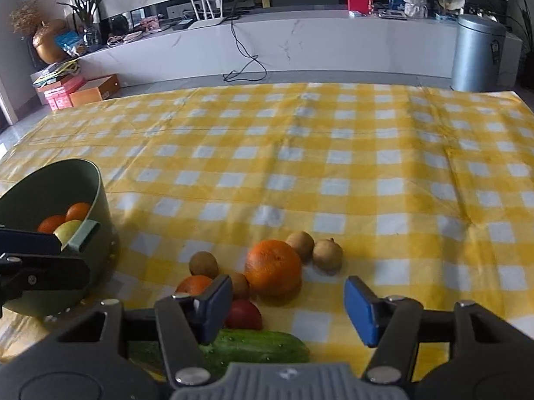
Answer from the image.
More than 80 mm wide: is that true of the orange @ [273, 264]?

no

Depth reading at the bowl @ [54, 188] in millimeters? Leave out the unit.

335

